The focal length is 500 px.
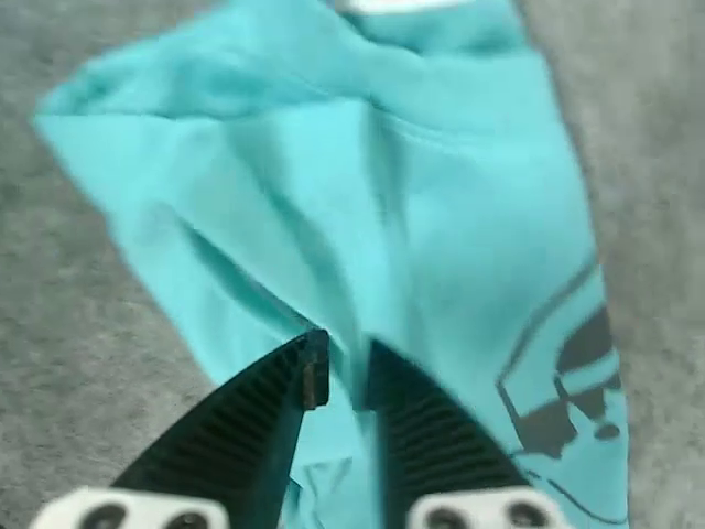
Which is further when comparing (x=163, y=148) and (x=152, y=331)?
(x=152, y=331)

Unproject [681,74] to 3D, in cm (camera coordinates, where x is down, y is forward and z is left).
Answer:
(-5.6, 14.5, -9.3)

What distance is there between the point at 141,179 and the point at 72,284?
0.195 ft

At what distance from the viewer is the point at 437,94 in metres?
0.14

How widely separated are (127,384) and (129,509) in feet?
0.47

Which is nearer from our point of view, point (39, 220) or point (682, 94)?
point (682, 94)

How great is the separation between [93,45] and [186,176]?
0.149ft

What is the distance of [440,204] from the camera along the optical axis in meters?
0.15

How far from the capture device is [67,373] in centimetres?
19.7

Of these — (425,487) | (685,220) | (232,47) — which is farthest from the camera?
(685,220)

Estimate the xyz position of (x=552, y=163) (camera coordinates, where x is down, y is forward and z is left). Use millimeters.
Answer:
(-30, 148, -56)

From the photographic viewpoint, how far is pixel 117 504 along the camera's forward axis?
71 millimetres

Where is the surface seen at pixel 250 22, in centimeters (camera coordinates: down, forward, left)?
(-6.6, 13.6, 3.1)

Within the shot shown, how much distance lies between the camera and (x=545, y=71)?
142mm

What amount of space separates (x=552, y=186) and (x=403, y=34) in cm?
6.2

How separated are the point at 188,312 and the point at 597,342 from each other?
0.467ft

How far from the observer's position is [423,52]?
13.7cm

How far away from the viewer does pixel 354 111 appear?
0.464ft

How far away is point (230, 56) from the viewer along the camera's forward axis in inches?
5.35

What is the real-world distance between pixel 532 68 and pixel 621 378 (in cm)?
12.1

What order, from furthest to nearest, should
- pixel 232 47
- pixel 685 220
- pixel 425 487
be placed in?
pixel 685 220, pixel 232 47, pixel 425 487

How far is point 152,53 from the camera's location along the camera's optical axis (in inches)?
5.53

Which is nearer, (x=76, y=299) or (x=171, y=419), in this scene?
(x=76, y=299)
